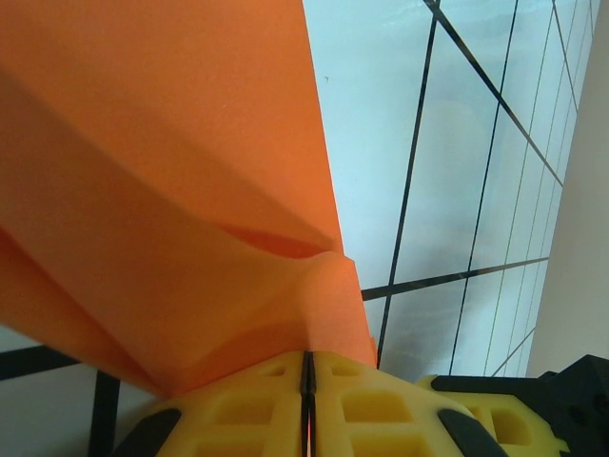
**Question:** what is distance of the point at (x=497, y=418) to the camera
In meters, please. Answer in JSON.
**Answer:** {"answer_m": 0.121}

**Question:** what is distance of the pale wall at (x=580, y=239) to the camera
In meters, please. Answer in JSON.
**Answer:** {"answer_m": 0.550}

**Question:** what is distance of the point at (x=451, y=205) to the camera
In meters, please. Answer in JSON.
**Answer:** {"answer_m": 0.175}

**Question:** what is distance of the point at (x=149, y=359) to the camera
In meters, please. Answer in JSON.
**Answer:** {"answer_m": 0.064}

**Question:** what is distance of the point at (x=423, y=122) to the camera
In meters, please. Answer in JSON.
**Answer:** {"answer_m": 0.137}

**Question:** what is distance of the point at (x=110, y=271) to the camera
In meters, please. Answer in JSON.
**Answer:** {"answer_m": 0.058}

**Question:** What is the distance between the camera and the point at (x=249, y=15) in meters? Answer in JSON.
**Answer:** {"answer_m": 0.070}

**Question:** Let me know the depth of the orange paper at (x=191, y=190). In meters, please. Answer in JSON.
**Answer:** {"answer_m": 0.066}

